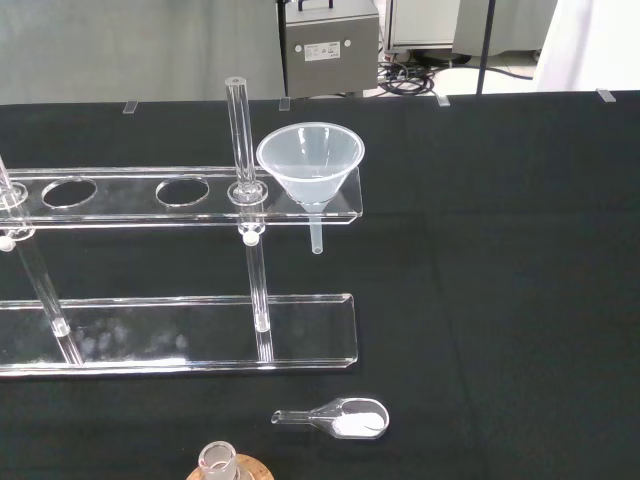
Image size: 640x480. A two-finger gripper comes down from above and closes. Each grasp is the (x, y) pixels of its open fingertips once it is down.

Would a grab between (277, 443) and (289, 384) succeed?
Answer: No

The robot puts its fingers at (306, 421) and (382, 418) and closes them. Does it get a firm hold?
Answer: No

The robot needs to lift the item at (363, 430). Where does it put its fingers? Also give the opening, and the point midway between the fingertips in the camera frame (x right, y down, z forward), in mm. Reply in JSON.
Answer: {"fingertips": [[341, 449], [346, 389]], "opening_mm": 64, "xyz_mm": [20, 164, 564]}

